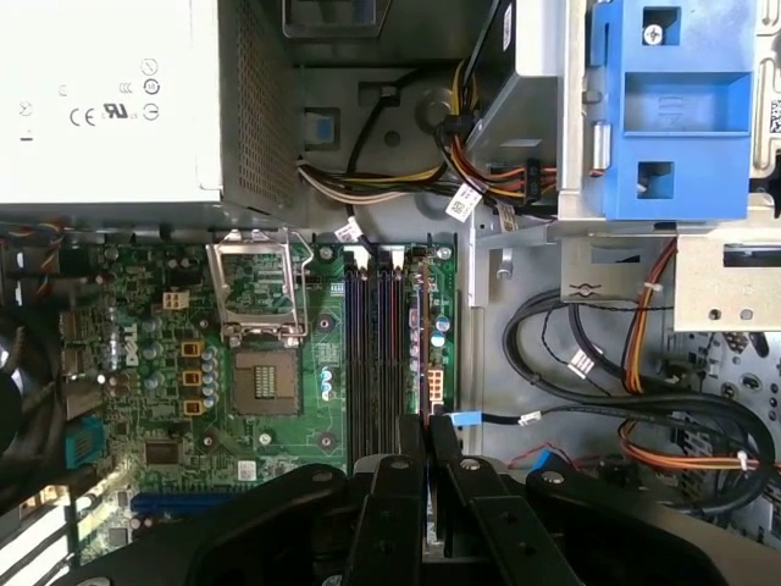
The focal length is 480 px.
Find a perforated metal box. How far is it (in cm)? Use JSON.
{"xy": [148, 110], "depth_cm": 14.9}
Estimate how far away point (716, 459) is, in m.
0.245
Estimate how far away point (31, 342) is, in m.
0.231
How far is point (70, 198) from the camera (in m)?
0.152
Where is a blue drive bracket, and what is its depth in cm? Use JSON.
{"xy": [671, 61], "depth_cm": 13.6}
